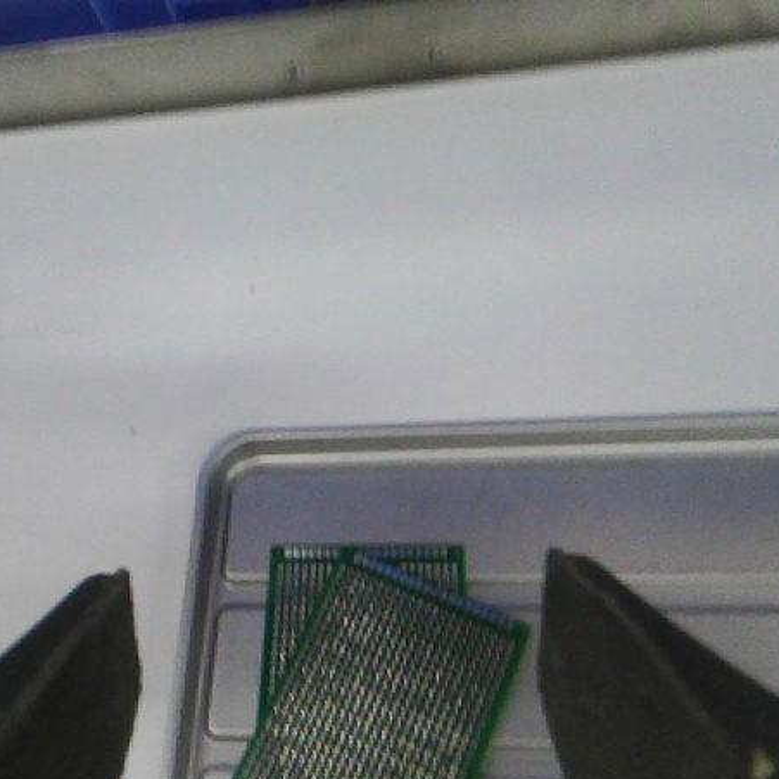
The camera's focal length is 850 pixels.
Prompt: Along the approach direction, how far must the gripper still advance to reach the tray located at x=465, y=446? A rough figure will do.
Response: approximately 15 centimeters

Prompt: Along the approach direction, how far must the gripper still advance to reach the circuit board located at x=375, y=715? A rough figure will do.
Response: approximately 9 centimeters

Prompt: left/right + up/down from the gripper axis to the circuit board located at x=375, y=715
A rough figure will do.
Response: 1 centimeter right / 10 centimeters down

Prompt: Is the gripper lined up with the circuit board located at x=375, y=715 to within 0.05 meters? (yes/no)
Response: no

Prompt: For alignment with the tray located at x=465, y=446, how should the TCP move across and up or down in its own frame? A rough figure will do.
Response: 4 centimeters right and 4 centimeters down

